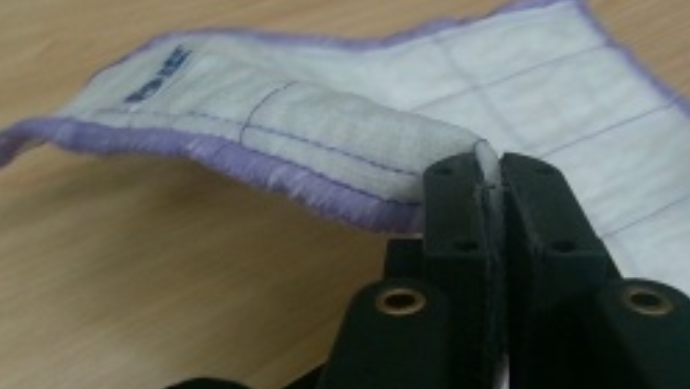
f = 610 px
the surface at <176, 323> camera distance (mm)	195
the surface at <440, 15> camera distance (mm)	300
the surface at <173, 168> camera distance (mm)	229
